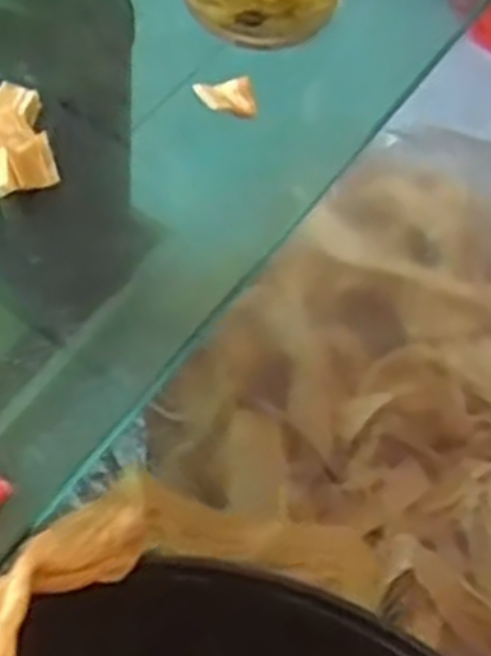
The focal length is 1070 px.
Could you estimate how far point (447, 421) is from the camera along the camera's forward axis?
75.0 cm

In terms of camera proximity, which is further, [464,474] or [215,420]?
[464,474]

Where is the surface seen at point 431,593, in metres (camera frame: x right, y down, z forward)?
(0.114, 0.164, 0.693)

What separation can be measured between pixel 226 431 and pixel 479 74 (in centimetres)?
48.3

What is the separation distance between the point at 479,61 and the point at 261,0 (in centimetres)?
61.9

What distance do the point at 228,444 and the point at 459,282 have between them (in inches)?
8.84

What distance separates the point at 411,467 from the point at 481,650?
122 millimetres

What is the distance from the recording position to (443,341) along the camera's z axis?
79.0 cm

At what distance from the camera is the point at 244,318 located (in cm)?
72.1

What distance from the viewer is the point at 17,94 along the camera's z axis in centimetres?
41.6

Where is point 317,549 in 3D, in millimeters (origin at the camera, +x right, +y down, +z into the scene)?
(36, 115, 571)

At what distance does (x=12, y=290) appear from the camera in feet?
2.190

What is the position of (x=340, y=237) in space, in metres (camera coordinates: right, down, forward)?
(0.071, -0.070, 0.824)

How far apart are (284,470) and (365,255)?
21.9 cm

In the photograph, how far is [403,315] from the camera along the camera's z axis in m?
0.809

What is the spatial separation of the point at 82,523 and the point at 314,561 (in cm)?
24.8

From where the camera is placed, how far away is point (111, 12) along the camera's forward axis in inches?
20.27

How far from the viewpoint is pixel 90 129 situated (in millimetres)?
547

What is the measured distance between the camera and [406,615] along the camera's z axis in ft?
2.285
